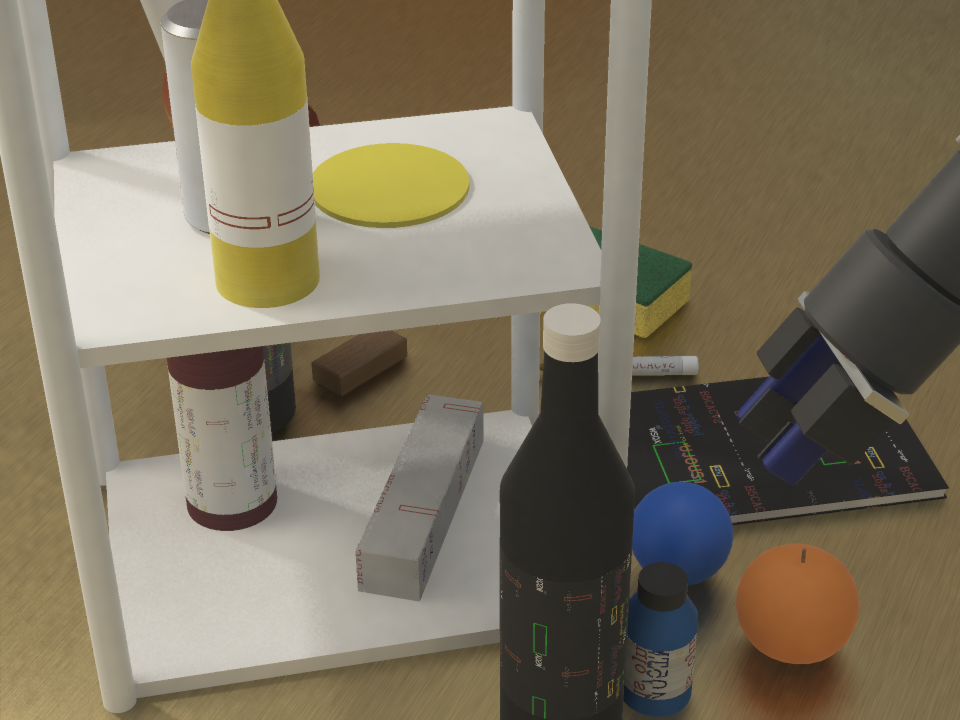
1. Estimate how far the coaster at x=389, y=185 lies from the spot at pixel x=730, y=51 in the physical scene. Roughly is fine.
873 mm
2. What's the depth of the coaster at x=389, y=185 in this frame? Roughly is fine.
1091 mm
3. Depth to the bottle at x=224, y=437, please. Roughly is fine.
1175 mm
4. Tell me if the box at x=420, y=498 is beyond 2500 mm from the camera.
no
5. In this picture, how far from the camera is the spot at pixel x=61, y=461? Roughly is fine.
986 mm
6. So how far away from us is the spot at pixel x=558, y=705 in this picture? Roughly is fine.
1031 mm
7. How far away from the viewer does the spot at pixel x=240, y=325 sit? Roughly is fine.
973 mm
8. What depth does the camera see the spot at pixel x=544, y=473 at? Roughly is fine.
951 mm
